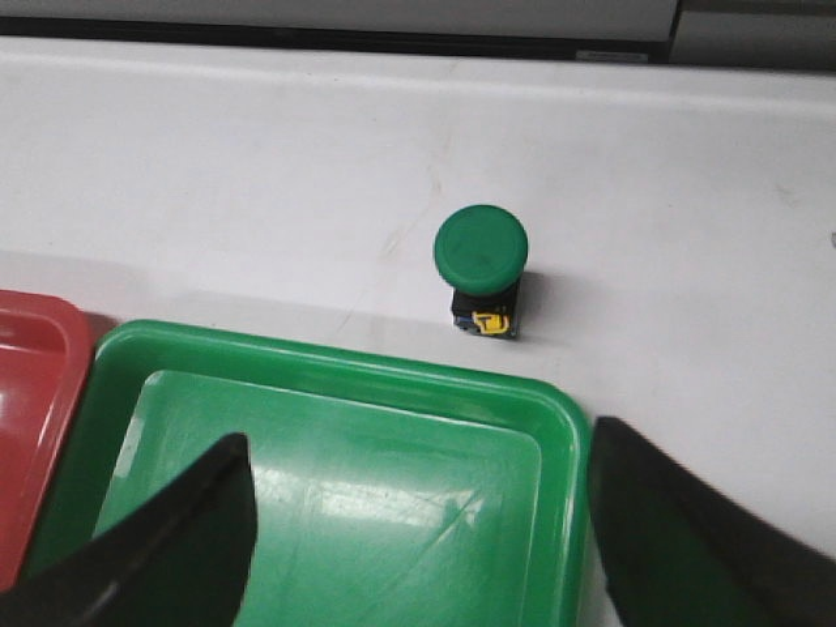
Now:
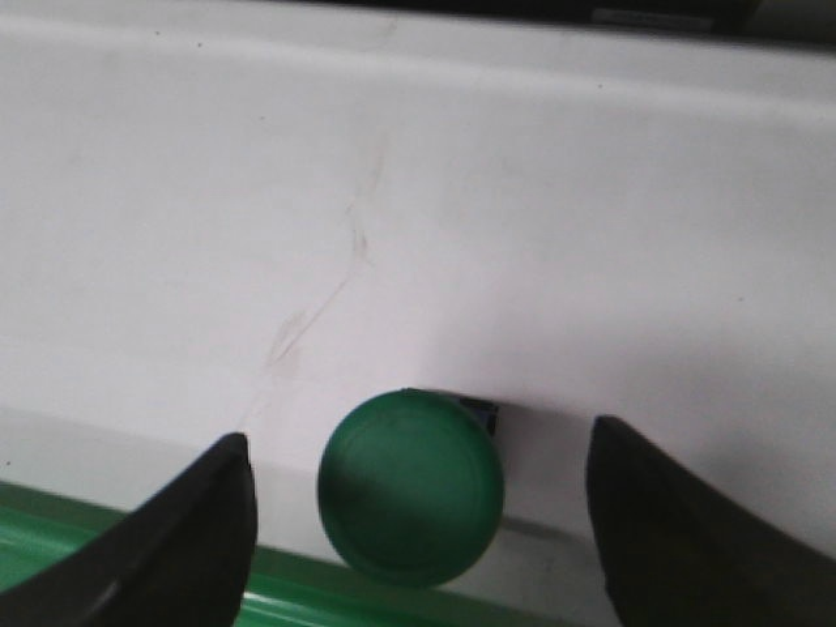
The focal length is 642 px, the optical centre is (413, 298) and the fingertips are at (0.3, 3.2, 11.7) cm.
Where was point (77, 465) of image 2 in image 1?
[261, 320]
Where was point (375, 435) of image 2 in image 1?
[463, 222]
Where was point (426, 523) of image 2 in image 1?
[489, 257]
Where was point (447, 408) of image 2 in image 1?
[499, 209]
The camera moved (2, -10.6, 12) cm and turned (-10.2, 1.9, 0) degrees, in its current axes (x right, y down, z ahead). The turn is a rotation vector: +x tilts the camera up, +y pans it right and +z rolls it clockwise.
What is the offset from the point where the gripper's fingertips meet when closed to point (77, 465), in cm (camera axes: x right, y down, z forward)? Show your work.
Match in image 1: (261, 320)
Lens distortion: small
Without the rotation = (261, 320) rotated by (10.2, -1.9, 0) degrees = (237, 205)
Shift in y = 205 - 465 = -260 px
Pixels from centre = 205 - 298 = -93 px
Depth = (focal length * move down - pixels from centre * move ahead) / shift = (642 * (-10.6) - (-93) * 12) / (-260) = (-6805.2 - (-1116)) / (-260) = -5689.2 / (-260) = 21.9 cm
Right of the camera: about -11.3 cm
Down from the camera: about 5.6 cm
Offset = (right, down, depth) - fingertips = (-11.3, 5.6, 21.9) - (0.3, 3.2, 11.7) = (-11.6, 2.4, 10.2) cm
Between the fingers? no
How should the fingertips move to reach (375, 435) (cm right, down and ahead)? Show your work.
Match in image 1: (463, 222)
Lens distortion: small
Without the rotation = (463, 222) rotated by (10.2, -1.9, 0) degrees = (443, 103)
Shift in y = 103 - 435 = -332 px
Pixels from centre = 103 - 298 = -195 px
Depth = (focal length * move down - pixels from centre * move ahead) / shift = (642 * (-10.6) - (-195) * 12) / (-332) = (-6805.2 - (-2340)) / (-332) = -4465.2 / (-332) = 13.4 cm
Right of the camera = (x - centre x) * depth / focal length = (375 - 413) * 13.4 / 642 = -0.8 cm
Down from the camera = (y - centre y) * depth / focal length = (435 - 298) * 13.4 / 642 = 2.9 cm
Offset = (right, down, depth) - fingertips = (-0.8, 2.9, 13.4) - (0.3, 3.2, 11.7) = (-1.1, -0.3, 1.7) cm
Between the fingers? no
